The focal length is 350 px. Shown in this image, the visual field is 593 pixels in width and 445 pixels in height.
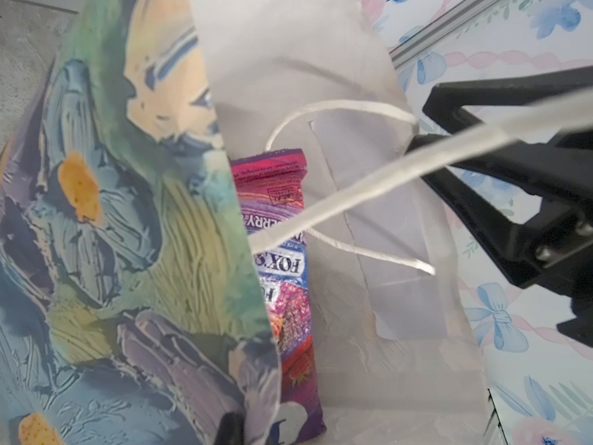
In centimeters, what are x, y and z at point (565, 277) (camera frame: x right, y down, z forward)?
(11.2, 2.2, 16.5)

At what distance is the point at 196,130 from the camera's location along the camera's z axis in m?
0.07

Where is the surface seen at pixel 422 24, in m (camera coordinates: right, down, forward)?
(0.249, -0.378, 0.763)

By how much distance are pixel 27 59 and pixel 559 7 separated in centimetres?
82.7

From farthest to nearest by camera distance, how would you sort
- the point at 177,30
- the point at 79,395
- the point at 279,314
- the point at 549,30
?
the point at 549,30 > the point at 279,314 > the point at 79,395 > the point at 177,30

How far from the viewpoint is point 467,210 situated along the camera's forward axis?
17.9 cm

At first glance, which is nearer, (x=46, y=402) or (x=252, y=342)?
(x=252, y=342)

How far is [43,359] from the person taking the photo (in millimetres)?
128

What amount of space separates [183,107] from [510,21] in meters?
0.84

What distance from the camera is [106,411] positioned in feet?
0.38

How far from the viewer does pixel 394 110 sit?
0.17 metres

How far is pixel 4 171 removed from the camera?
11.7 cm

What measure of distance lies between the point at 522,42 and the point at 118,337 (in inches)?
33.48

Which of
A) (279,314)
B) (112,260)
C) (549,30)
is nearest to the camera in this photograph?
(112,260)

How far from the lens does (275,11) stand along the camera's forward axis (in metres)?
0.14

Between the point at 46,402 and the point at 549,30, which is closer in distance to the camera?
the point at 46,402

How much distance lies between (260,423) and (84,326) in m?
0.07

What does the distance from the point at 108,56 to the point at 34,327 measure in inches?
4.27

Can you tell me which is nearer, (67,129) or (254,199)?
(67,129)

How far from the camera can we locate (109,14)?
77 mm

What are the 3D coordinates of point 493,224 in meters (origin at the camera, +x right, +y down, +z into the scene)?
(0.089, 0.001, 0.176)

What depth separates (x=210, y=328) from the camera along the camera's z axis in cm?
8.3

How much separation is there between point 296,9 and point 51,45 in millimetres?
302
